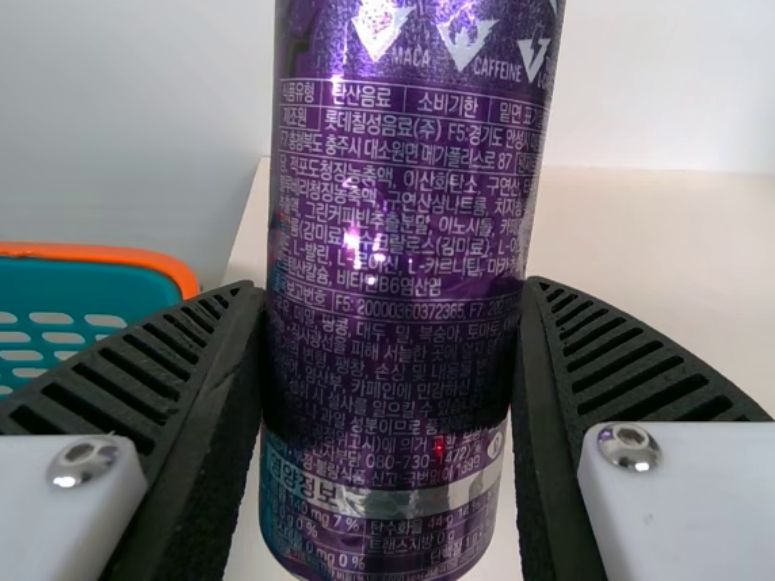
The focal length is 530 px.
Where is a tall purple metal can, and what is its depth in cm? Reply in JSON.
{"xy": [417, 38], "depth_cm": 8.4}
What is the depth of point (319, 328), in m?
0.096
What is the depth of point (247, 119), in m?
0.402
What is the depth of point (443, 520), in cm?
10.4
